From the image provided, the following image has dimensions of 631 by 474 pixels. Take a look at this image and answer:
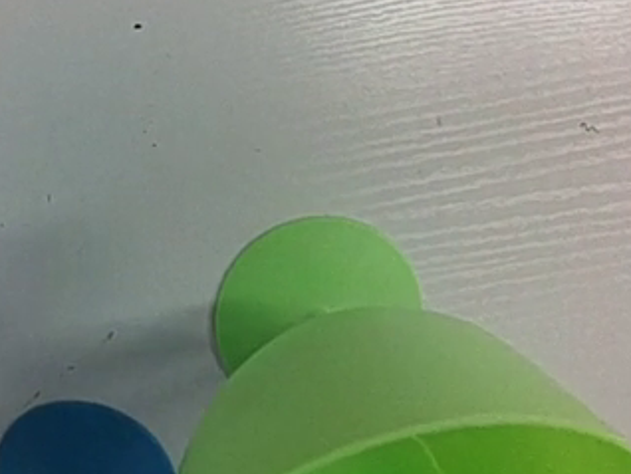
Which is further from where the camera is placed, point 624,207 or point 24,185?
point 624,207

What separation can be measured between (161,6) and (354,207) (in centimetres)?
9.5

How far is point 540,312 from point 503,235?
0.114 ft

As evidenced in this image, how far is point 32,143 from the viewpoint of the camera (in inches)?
8.59

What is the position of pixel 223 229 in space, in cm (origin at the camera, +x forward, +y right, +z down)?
(23.1, -3.2, -0.3)

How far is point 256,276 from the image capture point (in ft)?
0.77

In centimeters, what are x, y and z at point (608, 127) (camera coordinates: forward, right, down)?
(23.9, 11.2, -4.0)

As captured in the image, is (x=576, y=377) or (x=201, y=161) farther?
(x=576, y=377)

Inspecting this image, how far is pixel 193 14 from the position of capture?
0.22m

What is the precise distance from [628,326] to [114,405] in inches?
8.06

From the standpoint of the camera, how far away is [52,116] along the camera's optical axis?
217 mm

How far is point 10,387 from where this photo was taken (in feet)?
0.77

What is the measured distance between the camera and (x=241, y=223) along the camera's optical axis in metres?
0.23

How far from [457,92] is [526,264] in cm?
6.8

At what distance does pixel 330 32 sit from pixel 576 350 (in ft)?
0.50

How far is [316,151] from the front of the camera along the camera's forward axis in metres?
0.23

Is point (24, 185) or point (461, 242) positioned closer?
point (24, 185)

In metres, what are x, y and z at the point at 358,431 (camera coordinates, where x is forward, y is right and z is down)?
(0.073, 0.005, 0.021)

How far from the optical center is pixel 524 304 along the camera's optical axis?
248 mm

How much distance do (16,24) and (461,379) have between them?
0.20 m

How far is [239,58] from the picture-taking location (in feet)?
0.72
